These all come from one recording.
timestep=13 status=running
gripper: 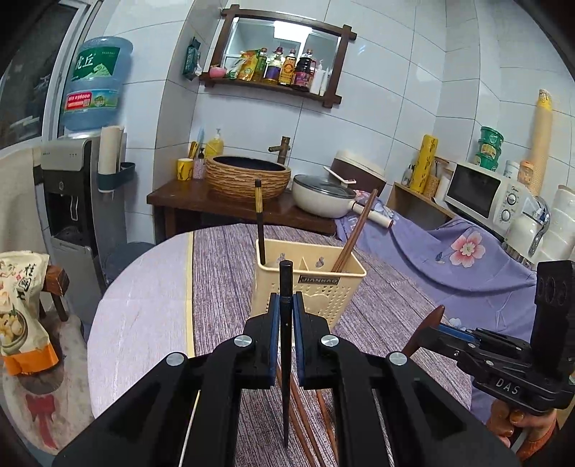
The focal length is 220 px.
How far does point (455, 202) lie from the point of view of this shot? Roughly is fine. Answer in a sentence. That's 86 centimetres.
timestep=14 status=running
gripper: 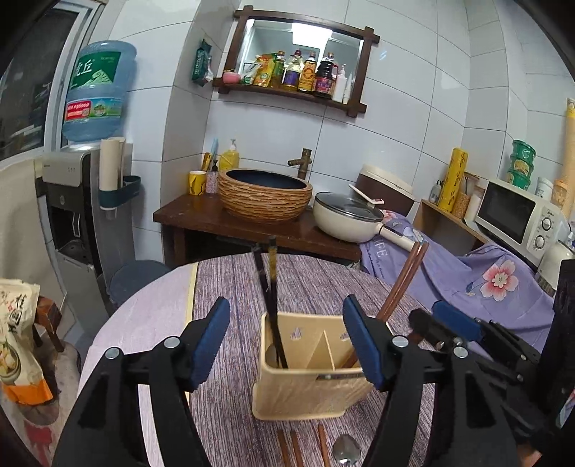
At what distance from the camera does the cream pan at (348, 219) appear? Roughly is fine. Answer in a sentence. Its depth is about 73 centimetres.
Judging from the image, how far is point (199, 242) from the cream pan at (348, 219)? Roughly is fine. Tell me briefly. Roughly 63 centimetres in a straight line.
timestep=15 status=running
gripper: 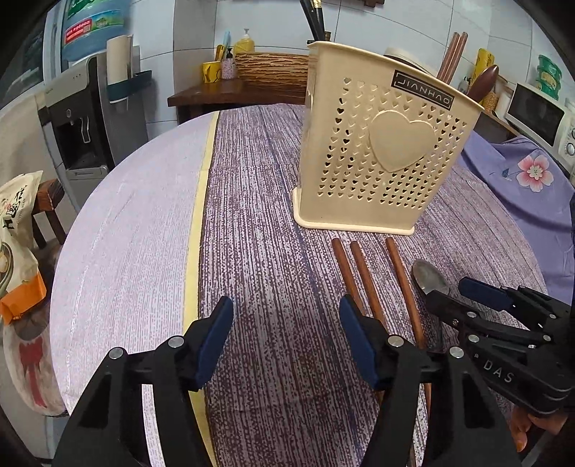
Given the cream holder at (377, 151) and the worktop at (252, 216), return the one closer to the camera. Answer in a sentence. The cream holder is closer to the camera.
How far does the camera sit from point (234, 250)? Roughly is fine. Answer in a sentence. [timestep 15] It's 18 centimetres away.
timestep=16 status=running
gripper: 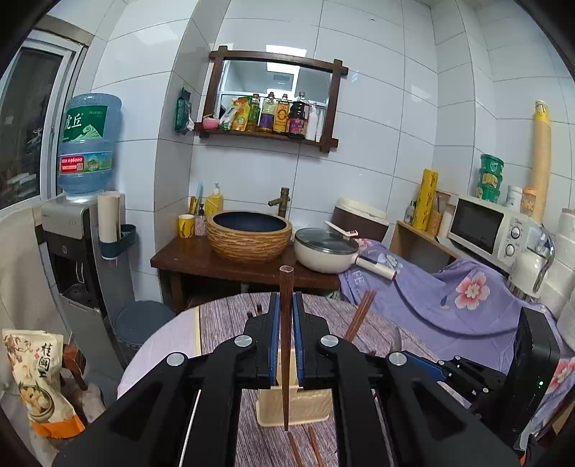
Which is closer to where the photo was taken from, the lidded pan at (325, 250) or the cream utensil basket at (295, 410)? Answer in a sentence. The cream utensil basket is nearer.
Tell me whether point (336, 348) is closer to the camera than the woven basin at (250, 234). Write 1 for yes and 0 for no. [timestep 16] 1
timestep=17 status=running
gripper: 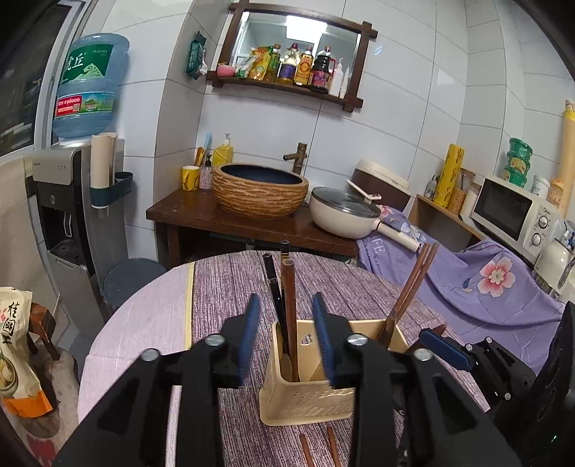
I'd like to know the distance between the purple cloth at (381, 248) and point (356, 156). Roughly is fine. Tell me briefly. approx 55 centimetres
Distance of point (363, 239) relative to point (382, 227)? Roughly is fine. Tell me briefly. About 9 centimetres apart.
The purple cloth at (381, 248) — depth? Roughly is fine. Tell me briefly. 77 centimetres from the camera.
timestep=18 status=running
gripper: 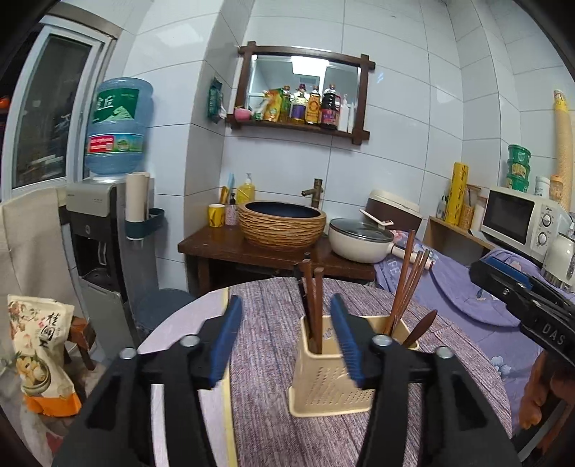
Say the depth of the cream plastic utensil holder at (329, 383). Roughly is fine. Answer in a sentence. It's about 22 centimetres away.
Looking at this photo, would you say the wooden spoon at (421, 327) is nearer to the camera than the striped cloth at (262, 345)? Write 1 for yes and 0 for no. 1
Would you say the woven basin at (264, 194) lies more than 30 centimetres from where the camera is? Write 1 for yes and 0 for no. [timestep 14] 1
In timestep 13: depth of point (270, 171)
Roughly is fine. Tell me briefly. Estimated at 82 centimetres.
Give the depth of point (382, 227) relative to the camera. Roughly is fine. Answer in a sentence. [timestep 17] The camera is 75 centimetres from point (382, 227).
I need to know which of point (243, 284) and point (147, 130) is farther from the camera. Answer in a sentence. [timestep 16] It would be point (243, 284).
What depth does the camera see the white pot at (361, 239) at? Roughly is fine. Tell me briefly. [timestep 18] Approximately 78 centimetres.
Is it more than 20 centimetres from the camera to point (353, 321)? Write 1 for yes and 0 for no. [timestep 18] 0
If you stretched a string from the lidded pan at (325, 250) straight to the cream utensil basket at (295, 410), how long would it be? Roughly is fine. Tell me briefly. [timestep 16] Roughly 63 centimetres in a straight line.
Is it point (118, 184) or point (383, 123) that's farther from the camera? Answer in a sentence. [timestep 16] Point (383, 123), it's more distant.
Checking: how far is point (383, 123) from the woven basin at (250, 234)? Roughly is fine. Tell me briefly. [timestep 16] Approximately 102 centimetres.
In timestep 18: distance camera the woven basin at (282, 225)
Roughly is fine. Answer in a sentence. I'd say 80 centimetres.
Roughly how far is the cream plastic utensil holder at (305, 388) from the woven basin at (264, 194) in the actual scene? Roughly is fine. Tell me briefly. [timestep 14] Just about 63 centimetres.
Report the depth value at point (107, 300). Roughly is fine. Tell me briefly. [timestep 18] Looks like 66 centimetres.
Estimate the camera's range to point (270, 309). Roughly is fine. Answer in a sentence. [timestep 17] It's about 41 centimetres away.
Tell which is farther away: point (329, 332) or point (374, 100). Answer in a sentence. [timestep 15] The more distant is point (329, 332).
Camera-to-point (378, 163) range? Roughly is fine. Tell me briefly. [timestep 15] Looks like 15 centimetres.
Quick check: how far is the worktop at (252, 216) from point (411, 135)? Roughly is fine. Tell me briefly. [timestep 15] Close to 15 centimetres.
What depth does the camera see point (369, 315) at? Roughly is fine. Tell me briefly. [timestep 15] Looks like 15 centimetres.
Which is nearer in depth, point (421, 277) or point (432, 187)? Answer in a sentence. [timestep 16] It's point (421, 277).
